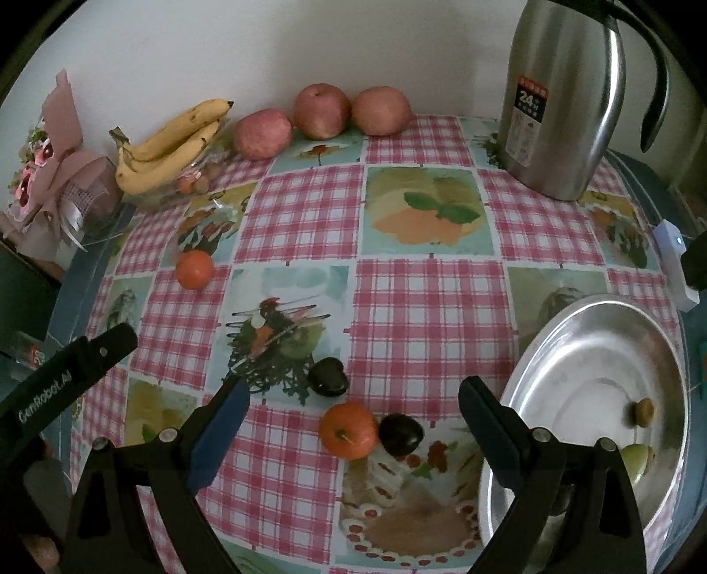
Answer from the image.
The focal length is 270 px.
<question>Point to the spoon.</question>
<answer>There isn't a spoon in this view.</answer>
